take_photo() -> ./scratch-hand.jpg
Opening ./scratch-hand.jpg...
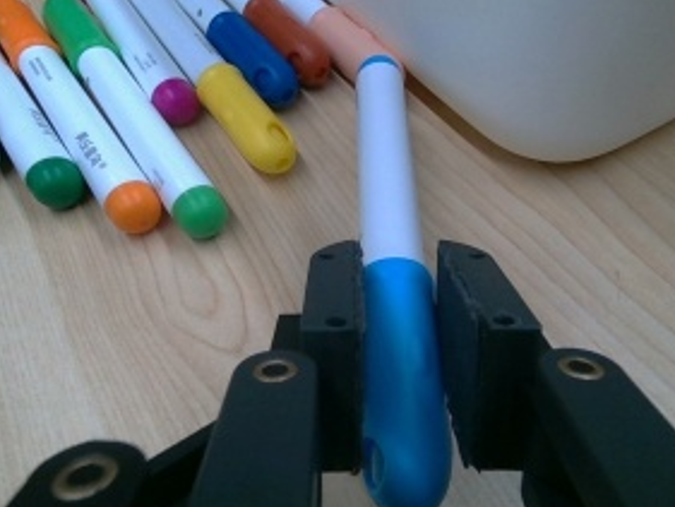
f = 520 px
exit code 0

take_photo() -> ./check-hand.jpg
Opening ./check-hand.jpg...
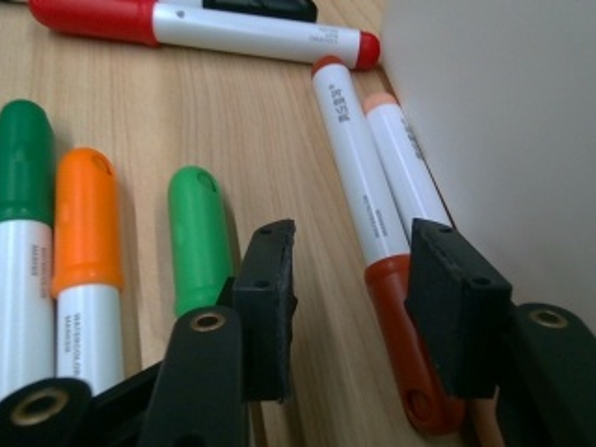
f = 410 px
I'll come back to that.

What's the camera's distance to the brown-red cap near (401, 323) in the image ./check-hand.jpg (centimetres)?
10.3 cm
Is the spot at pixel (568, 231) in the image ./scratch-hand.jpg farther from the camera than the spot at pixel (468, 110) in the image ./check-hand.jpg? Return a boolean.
True
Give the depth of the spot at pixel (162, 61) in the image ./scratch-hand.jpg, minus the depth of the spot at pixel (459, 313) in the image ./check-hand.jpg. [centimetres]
11.5 cm
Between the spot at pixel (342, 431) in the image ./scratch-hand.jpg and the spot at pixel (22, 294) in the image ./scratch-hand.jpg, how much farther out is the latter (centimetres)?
7.1 cm
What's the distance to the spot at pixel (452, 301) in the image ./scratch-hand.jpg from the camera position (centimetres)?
8.7 cm
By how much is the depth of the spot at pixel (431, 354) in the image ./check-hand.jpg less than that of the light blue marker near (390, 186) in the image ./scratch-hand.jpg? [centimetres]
5.1 cm
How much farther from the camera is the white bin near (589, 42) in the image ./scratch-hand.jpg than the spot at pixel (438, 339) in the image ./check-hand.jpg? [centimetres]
5.2 cm
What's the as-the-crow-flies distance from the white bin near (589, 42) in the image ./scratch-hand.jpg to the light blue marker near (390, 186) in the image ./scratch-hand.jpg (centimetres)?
6.2 cm
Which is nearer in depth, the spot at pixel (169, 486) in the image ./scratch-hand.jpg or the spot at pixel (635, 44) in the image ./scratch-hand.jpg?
The spot at pixel (169, 486) in the image ./scratch-hand.jpg
